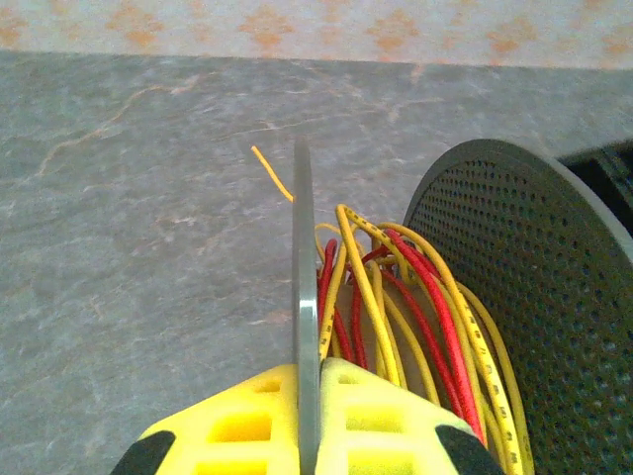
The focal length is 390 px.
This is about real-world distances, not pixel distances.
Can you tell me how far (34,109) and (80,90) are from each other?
0.05 metres

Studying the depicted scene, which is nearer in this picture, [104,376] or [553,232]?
[553,232]

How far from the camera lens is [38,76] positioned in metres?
0.43

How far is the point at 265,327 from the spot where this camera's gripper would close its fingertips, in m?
0.25

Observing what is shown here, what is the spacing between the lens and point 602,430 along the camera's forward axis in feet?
0.28

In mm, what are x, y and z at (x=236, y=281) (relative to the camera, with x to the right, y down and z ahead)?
(-67, 39, 349)

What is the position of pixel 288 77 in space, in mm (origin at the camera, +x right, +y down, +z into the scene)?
(-27, -187, 452)

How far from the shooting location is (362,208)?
0.39 m

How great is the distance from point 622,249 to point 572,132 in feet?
1.48

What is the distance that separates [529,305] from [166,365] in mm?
288

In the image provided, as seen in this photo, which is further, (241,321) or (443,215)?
(241,321)

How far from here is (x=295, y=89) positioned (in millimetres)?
444

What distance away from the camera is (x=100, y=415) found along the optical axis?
0.30 meters

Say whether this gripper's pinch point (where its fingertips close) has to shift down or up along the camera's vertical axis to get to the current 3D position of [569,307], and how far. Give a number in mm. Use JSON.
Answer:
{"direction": "up", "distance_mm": 18}

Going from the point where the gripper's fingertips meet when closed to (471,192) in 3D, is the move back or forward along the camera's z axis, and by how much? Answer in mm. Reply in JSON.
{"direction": "forward", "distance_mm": 46}

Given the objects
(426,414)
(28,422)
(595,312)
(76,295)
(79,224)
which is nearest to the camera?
(426,414)

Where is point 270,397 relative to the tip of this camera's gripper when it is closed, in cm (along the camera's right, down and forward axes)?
(-0.9, -0.5, -2.0)

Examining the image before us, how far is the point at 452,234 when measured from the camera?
0.15 metres

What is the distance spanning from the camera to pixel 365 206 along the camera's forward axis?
389mm

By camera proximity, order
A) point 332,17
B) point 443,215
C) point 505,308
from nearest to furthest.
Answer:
1. point 505,308
2. point 443,215
3. point 332,17

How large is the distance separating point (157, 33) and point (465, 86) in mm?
361

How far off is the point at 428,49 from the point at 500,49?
89 millimetres

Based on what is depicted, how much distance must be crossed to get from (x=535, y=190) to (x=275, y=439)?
9.3 cm

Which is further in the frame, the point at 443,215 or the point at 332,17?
the point at 332,17

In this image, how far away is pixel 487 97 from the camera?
1.509ft

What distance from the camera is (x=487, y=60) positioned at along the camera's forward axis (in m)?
0.48

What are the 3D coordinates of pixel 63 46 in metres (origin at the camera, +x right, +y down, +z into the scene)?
(-0.283, -0.219, 0.439)
